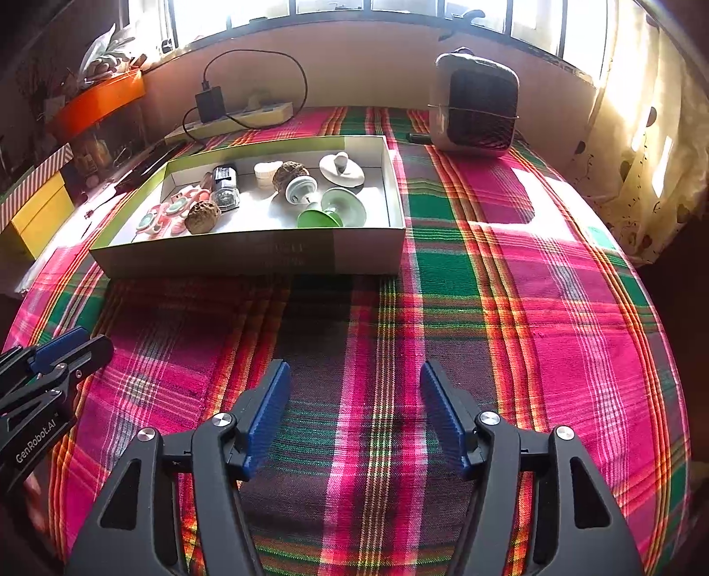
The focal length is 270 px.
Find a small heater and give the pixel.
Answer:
(477, 104)

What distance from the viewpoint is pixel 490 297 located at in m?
0.151

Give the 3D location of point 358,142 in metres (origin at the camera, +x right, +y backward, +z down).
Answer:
(0.006, -0.226, -0.145)

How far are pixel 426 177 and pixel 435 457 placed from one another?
238mm

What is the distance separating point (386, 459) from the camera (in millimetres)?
99

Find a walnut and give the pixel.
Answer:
[203,217]

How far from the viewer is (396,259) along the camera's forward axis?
5.88 inches

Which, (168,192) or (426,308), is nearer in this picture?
(426,308)

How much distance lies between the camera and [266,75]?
39.2cm

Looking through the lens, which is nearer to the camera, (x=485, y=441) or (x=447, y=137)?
(x=485, y=441)

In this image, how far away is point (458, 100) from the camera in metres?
0.228

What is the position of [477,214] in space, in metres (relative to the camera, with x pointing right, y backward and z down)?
(0.106, -0.206, -0.070)

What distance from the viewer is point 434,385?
94 mm

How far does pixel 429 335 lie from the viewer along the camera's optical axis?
0.137 m

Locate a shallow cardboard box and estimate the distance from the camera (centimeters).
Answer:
[248, 257], 14.9 centimeters

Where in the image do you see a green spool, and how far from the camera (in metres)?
(330,219), 0.145 metres

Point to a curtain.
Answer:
(643, 177)

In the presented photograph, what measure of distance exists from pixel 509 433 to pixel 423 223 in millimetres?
163

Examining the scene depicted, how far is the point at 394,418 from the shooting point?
11.1cm

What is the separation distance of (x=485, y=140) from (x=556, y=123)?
389 millimetres

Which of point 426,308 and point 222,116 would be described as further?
point 222,116

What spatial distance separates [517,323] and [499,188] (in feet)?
0.573
